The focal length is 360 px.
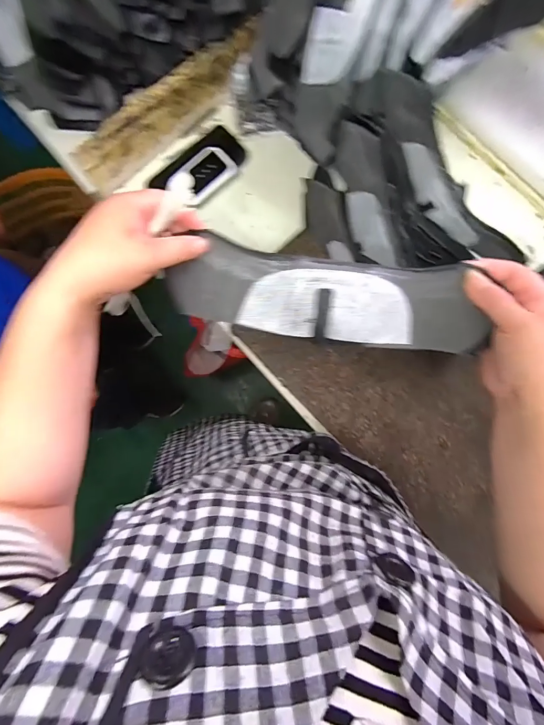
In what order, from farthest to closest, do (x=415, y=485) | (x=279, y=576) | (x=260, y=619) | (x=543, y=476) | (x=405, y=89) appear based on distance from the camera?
(x=415, y=485) > (x=405, y=89) > (x=543, y=476) > (x=279, y=576) > (x=260, y=619)

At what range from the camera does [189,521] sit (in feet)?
0.72

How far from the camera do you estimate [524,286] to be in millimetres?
295

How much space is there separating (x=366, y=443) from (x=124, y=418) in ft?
3.60

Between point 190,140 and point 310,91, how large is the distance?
0.22 metres

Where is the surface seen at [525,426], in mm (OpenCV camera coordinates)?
(205, 52, 290)

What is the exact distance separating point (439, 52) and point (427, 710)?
0.63 meters

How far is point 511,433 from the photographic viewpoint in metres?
0.30

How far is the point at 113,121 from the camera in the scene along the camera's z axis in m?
0.53

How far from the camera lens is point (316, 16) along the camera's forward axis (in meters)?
0.44

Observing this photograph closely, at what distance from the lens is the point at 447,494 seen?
1.671 ft

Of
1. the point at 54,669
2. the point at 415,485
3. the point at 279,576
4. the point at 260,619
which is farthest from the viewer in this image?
the point at 415,485

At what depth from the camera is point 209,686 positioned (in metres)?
0.15

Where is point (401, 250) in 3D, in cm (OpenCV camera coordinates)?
(17.0, -14.7, 46.9)

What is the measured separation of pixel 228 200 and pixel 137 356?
3.062 ft

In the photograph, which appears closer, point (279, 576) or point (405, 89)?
point (279, 576)

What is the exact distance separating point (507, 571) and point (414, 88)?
1.584 feet

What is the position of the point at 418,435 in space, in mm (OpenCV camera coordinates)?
(213, 106, 520)

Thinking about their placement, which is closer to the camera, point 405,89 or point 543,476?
point 543,476

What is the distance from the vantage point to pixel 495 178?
0.59 m

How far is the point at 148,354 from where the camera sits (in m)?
1.40

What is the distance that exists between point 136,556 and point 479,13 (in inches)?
25.42
